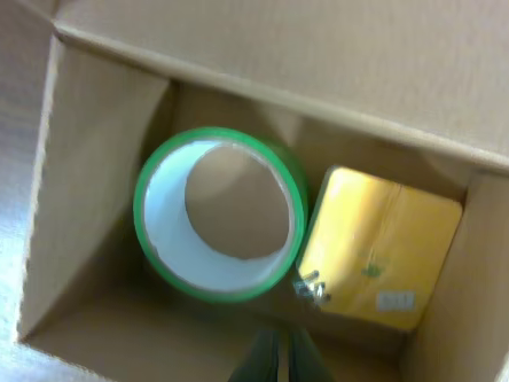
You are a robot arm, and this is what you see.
A gripper sweeps horizontally across the image from the left edge to the right edge. Which does it pass first, the green tape roll or the yellow notepad? Answer in JSON. Answer: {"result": "the green tape roll"}
Tapping the yellow notepad on its right side as the camera sees it: will that move the yellow notepad away from the green tape roll? Answer in JSON. Answer: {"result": "no"}
